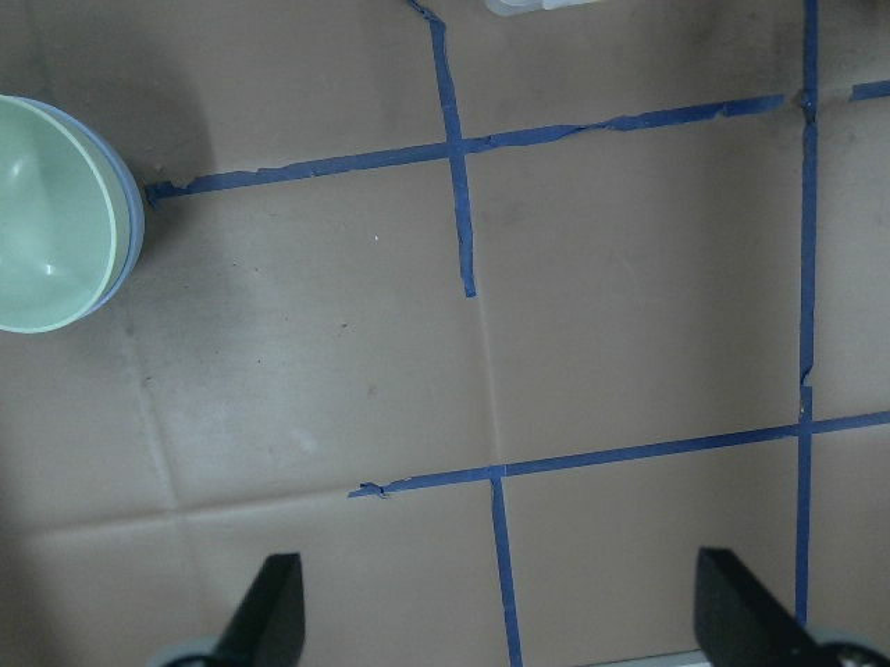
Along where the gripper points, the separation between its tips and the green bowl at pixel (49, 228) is 276 mm.
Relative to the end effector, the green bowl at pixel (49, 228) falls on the left.
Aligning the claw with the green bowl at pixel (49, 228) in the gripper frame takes 277 mm left and 103 mm up.
